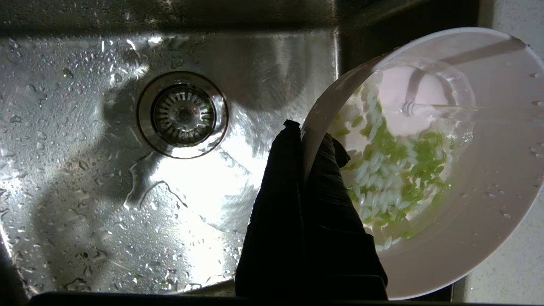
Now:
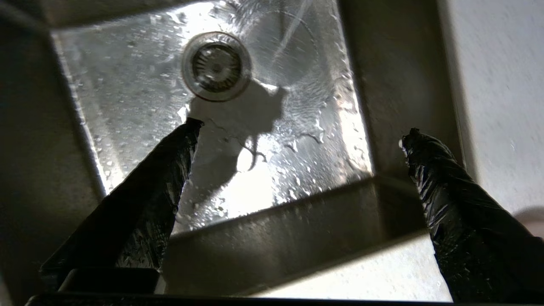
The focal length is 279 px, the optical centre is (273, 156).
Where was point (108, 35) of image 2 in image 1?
[33, 57]
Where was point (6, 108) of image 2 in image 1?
out of view
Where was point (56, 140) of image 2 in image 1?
out of view
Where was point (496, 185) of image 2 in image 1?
out of view
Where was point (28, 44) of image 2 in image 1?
out of view
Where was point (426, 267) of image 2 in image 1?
out of view
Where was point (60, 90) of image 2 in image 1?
out of view
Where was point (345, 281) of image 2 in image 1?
out of view
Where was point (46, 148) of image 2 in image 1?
out of view
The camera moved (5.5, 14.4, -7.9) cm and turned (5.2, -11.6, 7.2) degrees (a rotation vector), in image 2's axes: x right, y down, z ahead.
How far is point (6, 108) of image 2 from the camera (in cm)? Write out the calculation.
In image 1: out of view, so can't triangulate
Estimated depth ≈ 34.0 cm
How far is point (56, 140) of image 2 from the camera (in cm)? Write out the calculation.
In image 1: out of view, so can't triangulate
Estimated depth ≈ 40.3 cm
